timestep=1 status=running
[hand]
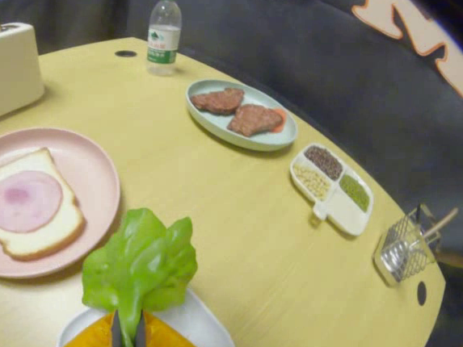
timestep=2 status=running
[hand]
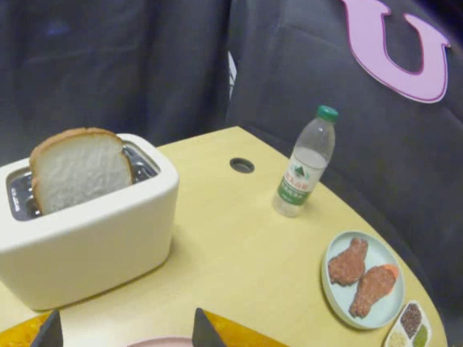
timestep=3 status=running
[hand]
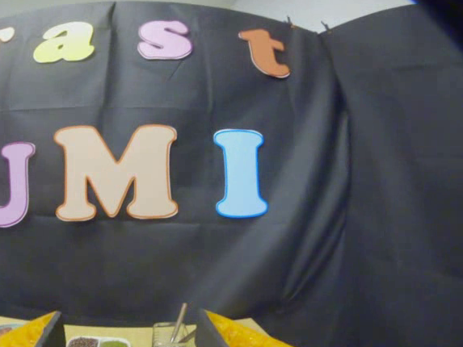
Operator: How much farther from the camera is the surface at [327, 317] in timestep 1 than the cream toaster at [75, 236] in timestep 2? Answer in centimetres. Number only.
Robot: 8.3
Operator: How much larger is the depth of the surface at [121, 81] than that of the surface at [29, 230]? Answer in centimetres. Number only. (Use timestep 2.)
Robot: 40.8
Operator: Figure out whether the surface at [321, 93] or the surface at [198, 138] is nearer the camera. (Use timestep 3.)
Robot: surface at [198, 138]
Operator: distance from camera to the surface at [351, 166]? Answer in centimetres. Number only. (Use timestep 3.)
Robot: 93.3
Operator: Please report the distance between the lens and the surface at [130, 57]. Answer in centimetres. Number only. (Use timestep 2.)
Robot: 53.5
